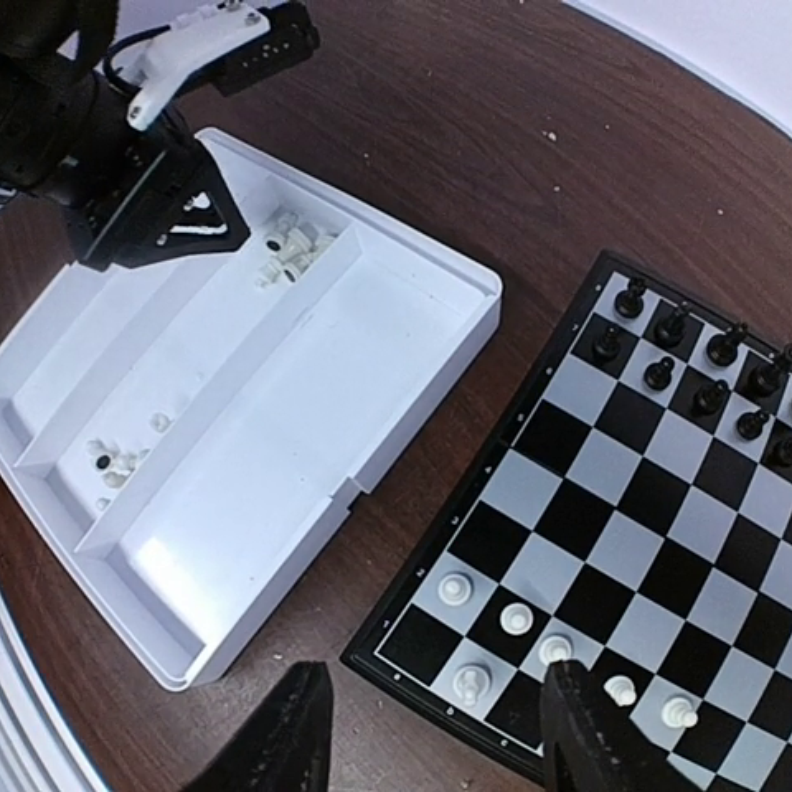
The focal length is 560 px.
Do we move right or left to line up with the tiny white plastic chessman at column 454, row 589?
right
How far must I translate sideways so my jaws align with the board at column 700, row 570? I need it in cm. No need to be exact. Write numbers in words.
right: fourteen centimetres
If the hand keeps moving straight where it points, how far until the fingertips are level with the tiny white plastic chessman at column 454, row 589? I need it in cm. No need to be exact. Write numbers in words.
fourteen centimetres
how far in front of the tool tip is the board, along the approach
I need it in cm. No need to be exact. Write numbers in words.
fourteen centimetres
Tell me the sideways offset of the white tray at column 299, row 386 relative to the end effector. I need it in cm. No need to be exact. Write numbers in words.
left: eight centimetres
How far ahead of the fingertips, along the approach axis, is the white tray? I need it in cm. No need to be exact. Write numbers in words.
twenty-four centimetres
